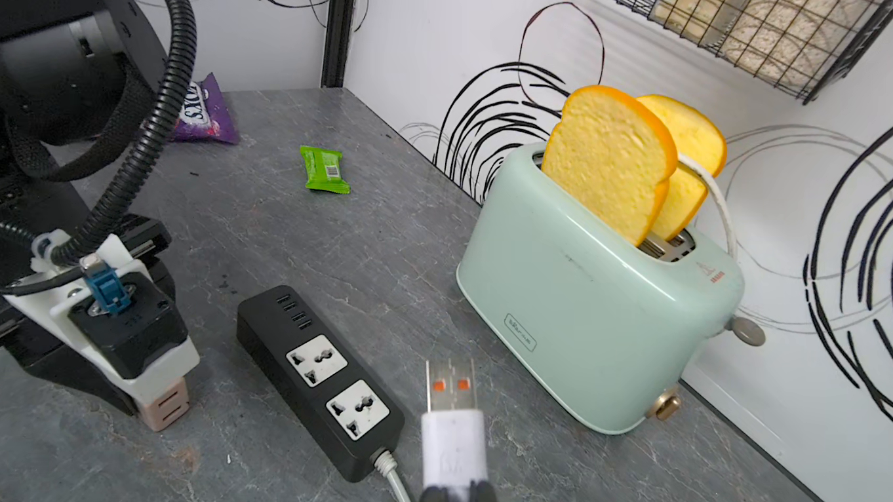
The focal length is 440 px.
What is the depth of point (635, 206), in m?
0.334
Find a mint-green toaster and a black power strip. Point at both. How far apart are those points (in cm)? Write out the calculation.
Mint-green toaster: at (602, 312), depth ~ 34.4 cm
Black power strip: at (331, 389), depth ~ 32.4 cm
Difference across the image ~ 21.2 cm
Depth difference = 34.4 - 32.4 = 2.0 cm
Straight-line distance = sqrt(difference across the image**2 + depth difference**2) = sqrt(21.2**2 + 2.0**2) = 21.3 cm
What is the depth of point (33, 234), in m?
0.212
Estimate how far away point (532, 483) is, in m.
0.353
